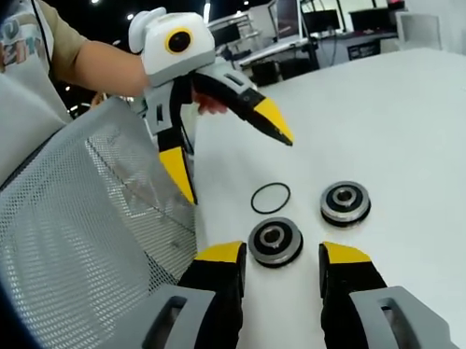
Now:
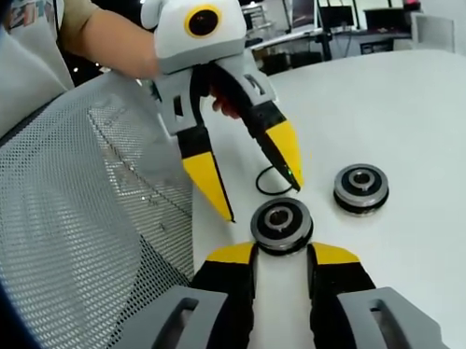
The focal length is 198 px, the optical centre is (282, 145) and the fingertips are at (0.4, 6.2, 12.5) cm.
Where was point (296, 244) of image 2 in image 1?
[289, 258]
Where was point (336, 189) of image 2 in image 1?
[322, 208]
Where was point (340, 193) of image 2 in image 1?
[325, 211]
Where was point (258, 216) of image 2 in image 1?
[254, 234]
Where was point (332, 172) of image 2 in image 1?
[319, 190]
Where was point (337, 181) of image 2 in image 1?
[322, 200]
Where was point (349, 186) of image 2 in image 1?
[333, 204]
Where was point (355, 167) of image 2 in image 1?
[339, 185]
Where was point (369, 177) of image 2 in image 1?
[351, 194]
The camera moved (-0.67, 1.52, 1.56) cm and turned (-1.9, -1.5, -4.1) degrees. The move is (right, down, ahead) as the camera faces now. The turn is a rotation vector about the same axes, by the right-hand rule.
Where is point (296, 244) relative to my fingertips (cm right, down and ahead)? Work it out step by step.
In image 1: (289, 258)
Lens distortion: too large to triangulate
Depth by eye ≈ 11.3 cm
Right of the camera ≈ 0.8 cm
Down from the camera ≈ 6.2 cm
Offset = (right, down, depth) - fingertips = (0.8, 6.2, 11.3) - (0.4, 6.2, 12.5) = (0.4, 0.0, -1.2) cm
Would the fingertips close on that exact spot? yes
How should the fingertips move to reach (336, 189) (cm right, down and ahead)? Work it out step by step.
In image 1: (322, 208)
Lens distortion: small
Corrected for the turn = (322, 208) rotated by (1.9, 1.5, 4.1) degrees = (323, 204)
Shift in y = 204 - 189 = 15 px
Pixels from centre = 204 - 145 = 59 px
Depth = (focal length · move down - pixels from centre · move ahead) / shift = (198 · 1.52 - 59 · 1.56) / 15 = (300.96 - 92.04) / 15 = 208.92 / 15 = 13.9 cm
Right of the camera ≈ 4.0 cm
Down from the camera ≈ 3.3 cm
Offset = (right, down, depth) - fingertips = (4.0, 3.3, 13.9) - (0.4, 6.2, 12.5) = (3.6, -2.9, 1.4) cm
Would the fingertips close on that exact spot? no
